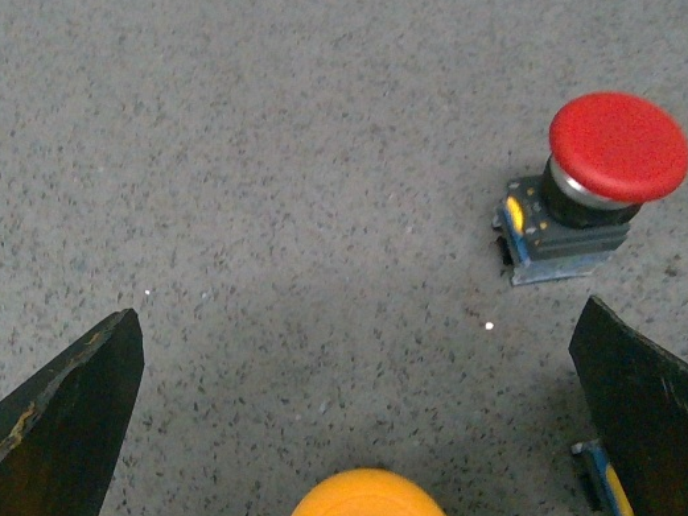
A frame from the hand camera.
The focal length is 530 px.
Where's the yellow button at (358, 494) relative to you, gripper frame, all three ways, in inches? Positive means right and down and forward.
(0.1, 1.5, -0.4)
